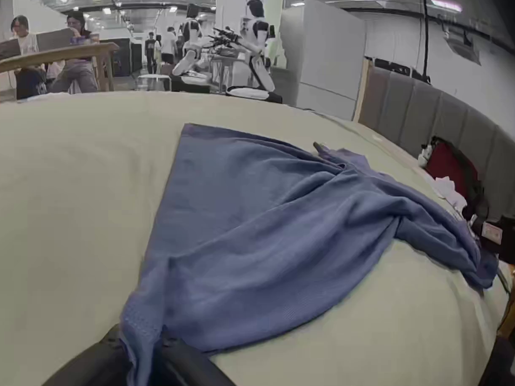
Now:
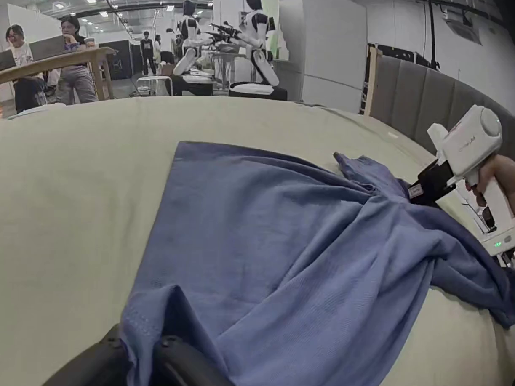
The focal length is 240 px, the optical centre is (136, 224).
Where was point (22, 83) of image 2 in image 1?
[25, 73]
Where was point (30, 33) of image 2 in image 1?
[34, 24]
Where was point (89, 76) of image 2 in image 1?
[92, 71]
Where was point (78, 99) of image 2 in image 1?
[81, 91]
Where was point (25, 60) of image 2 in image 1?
[30, 50]
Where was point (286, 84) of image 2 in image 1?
[282, 90]
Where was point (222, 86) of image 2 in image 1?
[218, 89]
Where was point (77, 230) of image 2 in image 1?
[105, 175]
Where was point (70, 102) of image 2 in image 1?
[74, 92]
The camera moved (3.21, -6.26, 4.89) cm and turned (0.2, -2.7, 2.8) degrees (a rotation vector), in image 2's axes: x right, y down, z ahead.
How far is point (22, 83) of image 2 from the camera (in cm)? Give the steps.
Same point in image 1: (25, 73)
Lens distortion: too large to triangulate
Depth by eye ≈ 204.6 cm
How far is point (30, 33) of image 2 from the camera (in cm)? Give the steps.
Same point in image 1: (34, 24)
Lens distortion: too large to triangulate
Depth by eye ≈ 517.8 cm
